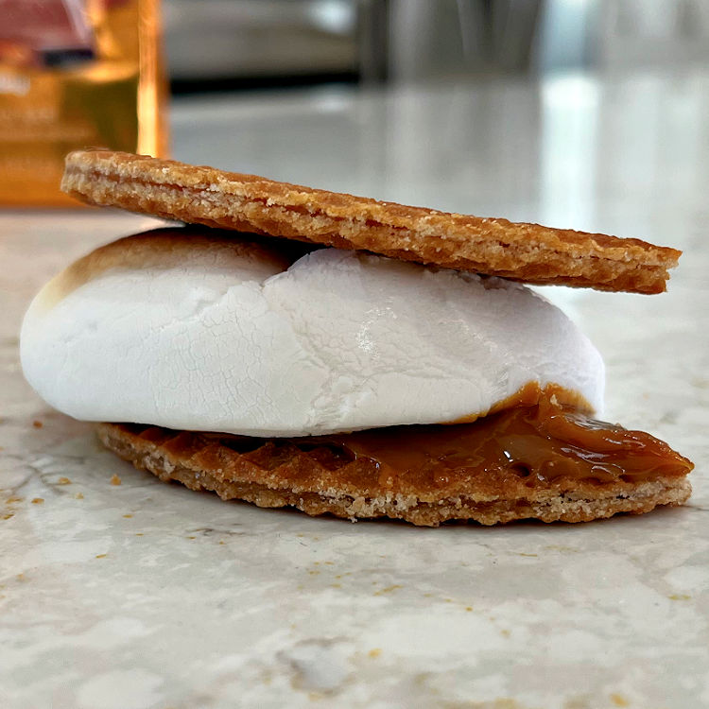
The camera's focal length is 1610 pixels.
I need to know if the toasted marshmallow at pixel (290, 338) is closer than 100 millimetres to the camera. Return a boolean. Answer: false
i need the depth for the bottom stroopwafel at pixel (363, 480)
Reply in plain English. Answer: The depth is 189 millimetres.
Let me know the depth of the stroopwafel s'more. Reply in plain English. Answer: Roughly 191 millimetres from the viewpoint.
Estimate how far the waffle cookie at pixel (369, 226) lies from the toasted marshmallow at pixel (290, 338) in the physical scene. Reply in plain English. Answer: That's roughly 18 millimetres.
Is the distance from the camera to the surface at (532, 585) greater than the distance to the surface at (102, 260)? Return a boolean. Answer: false
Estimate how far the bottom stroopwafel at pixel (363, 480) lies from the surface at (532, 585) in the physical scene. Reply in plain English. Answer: About 26 millimetres apart.
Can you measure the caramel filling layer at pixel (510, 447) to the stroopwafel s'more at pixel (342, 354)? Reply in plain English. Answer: I get 23 millimetres.
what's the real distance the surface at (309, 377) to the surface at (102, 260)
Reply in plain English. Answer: 36 millimetres
